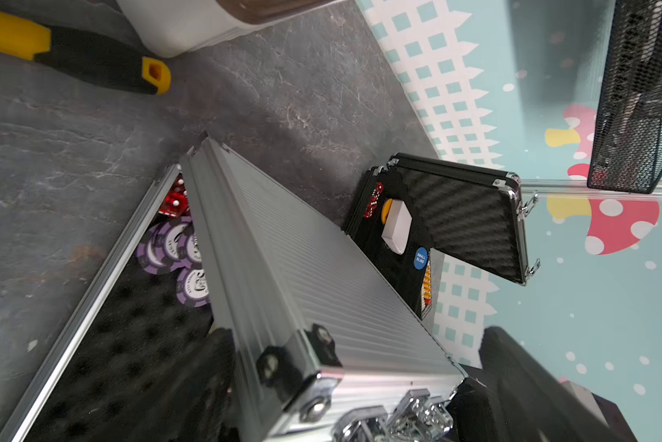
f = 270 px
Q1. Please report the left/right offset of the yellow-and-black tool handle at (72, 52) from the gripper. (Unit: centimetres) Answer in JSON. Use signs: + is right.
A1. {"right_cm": -17.8}

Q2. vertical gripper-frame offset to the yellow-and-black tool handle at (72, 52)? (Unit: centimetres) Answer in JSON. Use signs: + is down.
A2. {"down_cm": -8.4}

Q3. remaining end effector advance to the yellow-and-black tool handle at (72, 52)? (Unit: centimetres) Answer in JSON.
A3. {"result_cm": 12.4}

